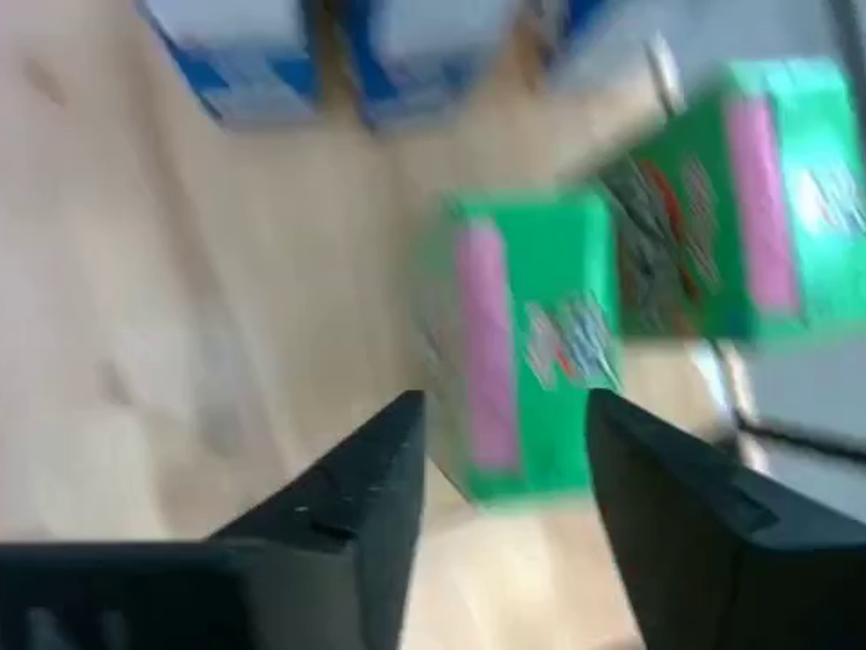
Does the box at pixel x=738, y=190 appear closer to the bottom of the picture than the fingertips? No.
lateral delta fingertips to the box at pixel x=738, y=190 Right: 6.0 cm.
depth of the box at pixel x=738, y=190 Roughly 15.1 cm.
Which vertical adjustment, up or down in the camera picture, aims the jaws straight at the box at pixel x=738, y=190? Up.
